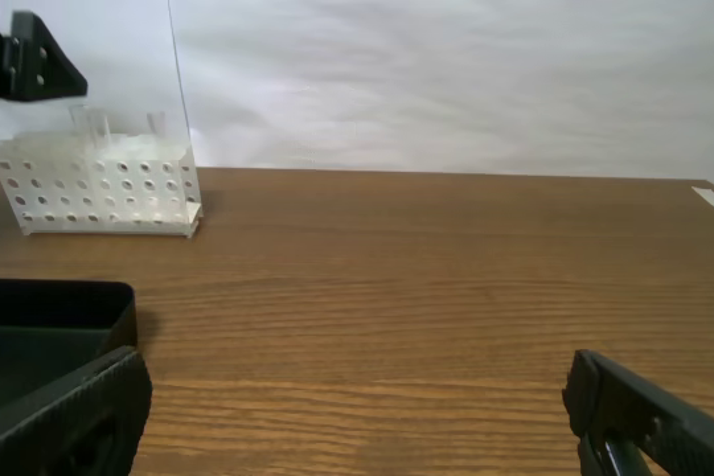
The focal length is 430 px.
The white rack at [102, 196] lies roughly 43.9 centimetres from the fingertips.
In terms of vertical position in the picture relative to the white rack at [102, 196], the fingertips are further down.
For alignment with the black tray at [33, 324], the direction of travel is left.
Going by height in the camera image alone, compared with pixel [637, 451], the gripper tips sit higher.
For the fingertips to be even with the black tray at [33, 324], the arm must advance 15.7 centimetres.
